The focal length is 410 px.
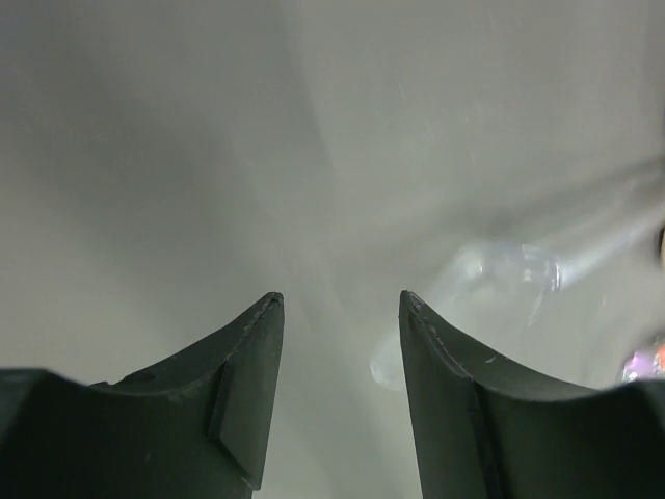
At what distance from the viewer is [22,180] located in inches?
7.02

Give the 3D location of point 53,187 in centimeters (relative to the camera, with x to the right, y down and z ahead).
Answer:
(-12.9, -2.8, 18.3)

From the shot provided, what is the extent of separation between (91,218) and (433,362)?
0.581 ft

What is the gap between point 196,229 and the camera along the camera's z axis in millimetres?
208

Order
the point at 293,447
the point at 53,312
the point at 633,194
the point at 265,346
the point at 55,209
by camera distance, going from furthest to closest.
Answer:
the point at 293,447 → the point at 633,194 → the point at 53,312 → the point at 55,209 → the point at 265,346

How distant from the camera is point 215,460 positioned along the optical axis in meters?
0.074

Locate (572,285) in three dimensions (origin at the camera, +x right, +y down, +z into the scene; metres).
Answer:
(0.171, 0.026, 0.295)

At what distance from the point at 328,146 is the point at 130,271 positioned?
122 mm

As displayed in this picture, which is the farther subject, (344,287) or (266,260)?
(344,287)

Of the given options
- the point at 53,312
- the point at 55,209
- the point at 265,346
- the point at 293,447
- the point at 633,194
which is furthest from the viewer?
the point at 293,447

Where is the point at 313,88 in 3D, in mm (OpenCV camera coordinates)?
(-11, -75, 187)

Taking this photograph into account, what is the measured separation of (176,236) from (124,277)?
0.120 feet

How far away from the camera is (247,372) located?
0.095m

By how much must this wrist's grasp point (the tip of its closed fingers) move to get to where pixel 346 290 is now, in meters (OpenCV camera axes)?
(0.004, 0.006, 0.100)

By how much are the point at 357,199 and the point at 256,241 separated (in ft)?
0.196

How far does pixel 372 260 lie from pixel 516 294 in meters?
0.117

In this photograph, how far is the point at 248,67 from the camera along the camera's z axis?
17.7 centimetres

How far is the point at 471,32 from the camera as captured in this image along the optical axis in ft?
0.627

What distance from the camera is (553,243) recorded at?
0.885ft

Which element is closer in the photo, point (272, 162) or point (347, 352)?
point (272, 162)

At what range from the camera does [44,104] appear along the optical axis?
0.166 metres

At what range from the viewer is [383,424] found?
324 mm

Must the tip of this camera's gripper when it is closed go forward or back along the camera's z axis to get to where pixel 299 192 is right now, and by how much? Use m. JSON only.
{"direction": "forward", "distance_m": 0.062}

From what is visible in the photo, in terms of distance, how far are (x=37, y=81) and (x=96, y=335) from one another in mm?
132

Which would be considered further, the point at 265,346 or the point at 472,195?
the point at 472,195

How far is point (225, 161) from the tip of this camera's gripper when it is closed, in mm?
94

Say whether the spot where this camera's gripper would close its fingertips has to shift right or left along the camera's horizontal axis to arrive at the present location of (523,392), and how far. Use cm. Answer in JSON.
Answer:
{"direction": "right", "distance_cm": 2.7}
